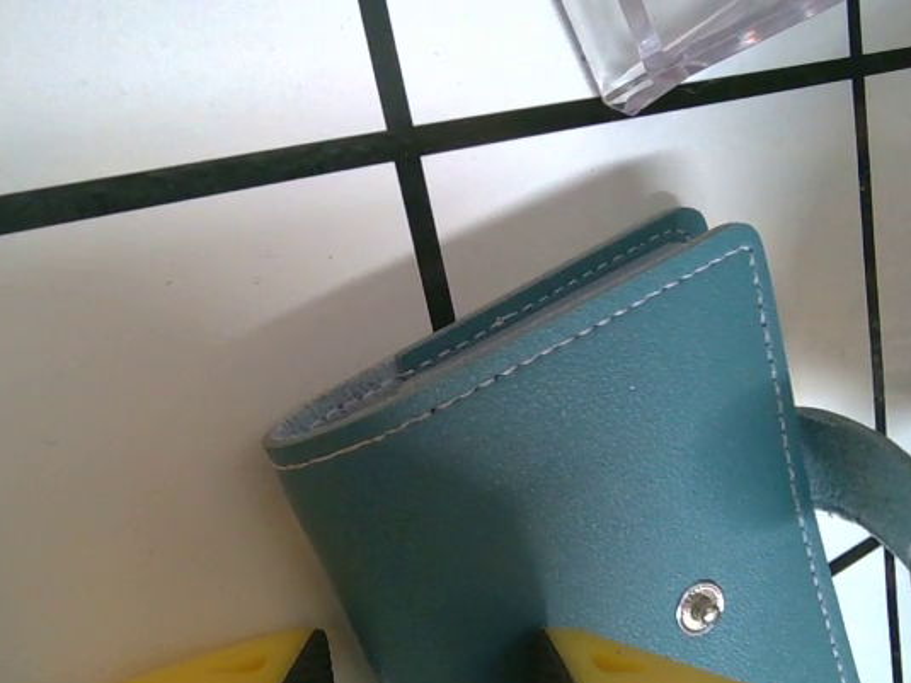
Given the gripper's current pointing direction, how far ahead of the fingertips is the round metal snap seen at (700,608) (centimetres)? 0.9
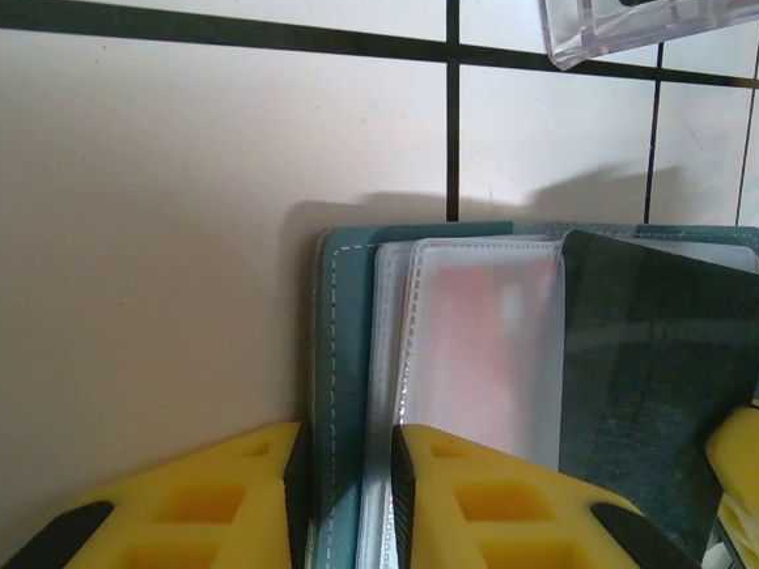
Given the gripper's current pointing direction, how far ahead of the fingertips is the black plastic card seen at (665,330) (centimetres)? 3.1
